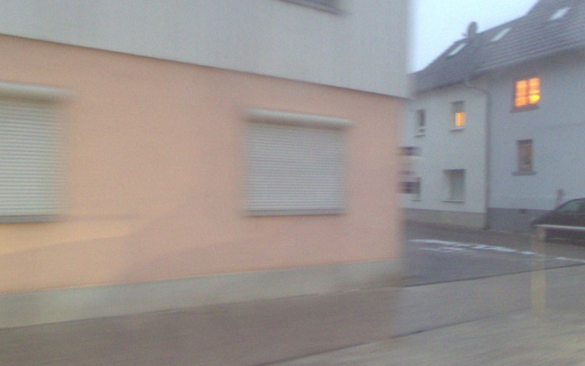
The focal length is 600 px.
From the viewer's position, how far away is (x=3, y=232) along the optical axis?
238 inches

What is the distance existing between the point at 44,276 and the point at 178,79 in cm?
254

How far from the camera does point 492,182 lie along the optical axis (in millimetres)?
24589

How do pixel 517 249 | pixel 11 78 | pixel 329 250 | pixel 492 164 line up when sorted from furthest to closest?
pixel 492 164, pixel 517 249, pixel 329 250, pixel 11 78

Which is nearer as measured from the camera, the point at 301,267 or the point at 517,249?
the point at 301,267

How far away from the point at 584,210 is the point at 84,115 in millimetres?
15744

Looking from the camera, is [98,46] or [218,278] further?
[218,278]

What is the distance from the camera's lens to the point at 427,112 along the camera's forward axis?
94.8 feet

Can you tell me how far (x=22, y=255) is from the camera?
20.1 feet

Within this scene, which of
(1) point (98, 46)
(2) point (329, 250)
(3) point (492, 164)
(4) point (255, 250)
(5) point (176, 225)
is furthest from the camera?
(3) point (492, 164)

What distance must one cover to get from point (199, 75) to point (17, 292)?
3024 millimetres

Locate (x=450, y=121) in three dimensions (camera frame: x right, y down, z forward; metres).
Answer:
(7.26, -2.69, 27.09)

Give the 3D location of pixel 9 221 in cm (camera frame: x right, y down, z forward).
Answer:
(-277, 37, 606)

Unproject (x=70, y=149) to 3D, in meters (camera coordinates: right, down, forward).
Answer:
(-2.30, -0.33, 6.41)

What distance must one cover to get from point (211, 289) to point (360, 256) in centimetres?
249

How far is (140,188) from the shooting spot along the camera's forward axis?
22.5 feet

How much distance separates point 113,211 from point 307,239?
2678 millimetres

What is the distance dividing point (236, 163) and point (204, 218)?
0.78 meters

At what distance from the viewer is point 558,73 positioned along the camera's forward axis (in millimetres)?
21384

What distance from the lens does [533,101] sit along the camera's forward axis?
22.6 meters

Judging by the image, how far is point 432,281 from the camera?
946 centimetres

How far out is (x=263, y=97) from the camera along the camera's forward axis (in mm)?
7776

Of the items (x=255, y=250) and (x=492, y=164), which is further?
(x=492, y=164)
